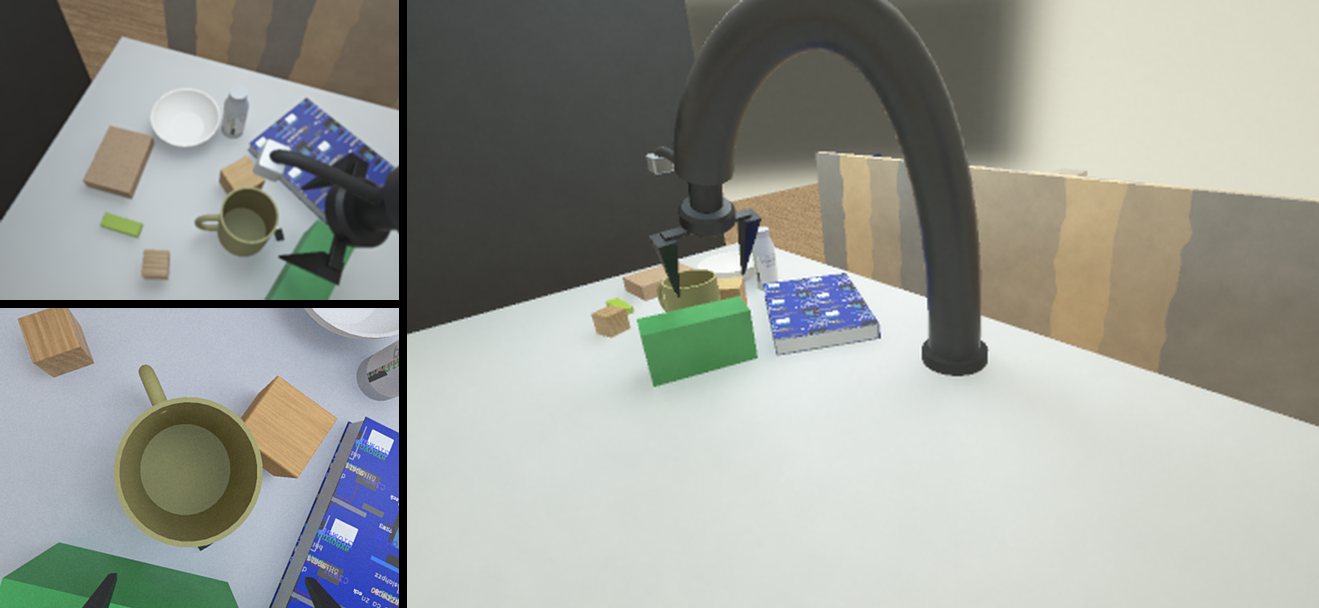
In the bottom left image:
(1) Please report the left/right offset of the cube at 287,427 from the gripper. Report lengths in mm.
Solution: I'd say 56 mm right.
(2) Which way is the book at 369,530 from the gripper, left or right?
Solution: Right, I think.
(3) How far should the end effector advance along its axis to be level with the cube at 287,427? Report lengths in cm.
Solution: That'd be 7.1 cm.
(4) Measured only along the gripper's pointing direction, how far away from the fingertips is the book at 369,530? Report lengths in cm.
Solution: Around 7.1 cm to go.
